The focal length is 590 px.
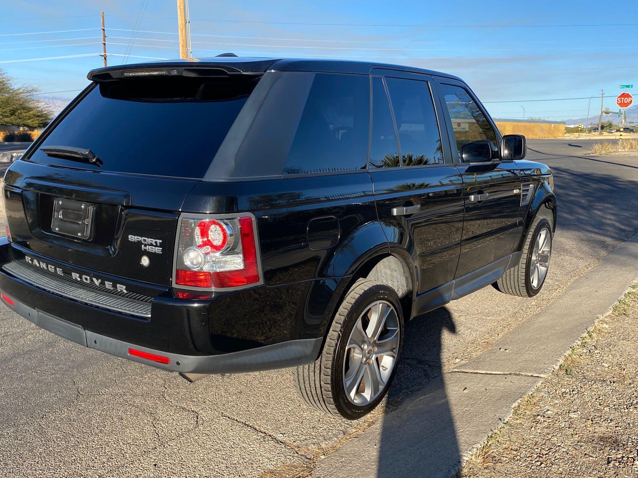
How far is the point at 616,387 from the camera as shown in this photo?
3.66 meters

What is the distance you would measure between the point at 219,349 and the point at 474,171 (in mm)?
2645

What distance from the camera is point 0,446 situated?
119 inches

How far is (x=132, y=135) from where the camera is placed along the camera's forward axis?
3.10 m

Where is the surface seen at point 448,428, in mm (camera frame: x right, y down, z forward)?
(699, 1027, 3179)

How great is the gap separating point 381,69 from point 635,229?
24.4 ft

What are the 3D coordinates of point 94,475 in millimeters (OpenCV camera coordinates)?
(-1076, 1137, 2796)

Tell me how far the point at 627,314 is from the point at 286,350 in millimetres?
3564

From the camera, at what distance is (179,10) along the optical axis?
20.4 metres

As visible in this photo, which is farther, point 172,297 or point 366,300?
point 366,300

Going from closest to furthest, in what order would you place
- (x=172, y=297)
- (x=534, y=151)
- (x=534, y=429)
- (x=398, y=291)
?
1. (x=172, y=297)
2. (x=534, y=429)
3. (x=398, y=291)
4. (x=534, y=151)

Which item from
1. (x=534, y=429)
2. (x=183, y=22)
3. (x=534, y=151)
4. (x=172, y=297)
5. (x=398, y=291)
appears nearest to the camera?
(x=172, y=297)

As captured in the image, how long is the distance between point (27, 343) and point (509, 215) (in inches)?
158

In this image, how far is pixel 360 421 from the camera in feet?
11.1

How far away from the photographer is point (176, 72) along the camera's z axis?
3.09 meters

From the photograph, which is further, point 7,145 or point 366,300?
point 7,145

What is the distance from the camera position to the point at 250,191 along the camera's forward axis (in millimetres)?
2669

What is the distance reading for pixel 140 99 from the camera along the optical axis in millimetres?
3291

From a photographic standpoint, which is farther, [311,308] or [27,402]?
[27,402]

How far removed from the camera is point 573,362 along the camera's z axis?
160 inches

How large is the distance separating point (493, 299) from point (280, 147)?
3609 mm

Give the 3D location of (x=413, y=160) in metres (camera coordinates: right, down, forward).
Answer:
(0.62, -0.51, 3.90)

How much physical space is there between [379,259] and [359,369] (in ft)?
2.11
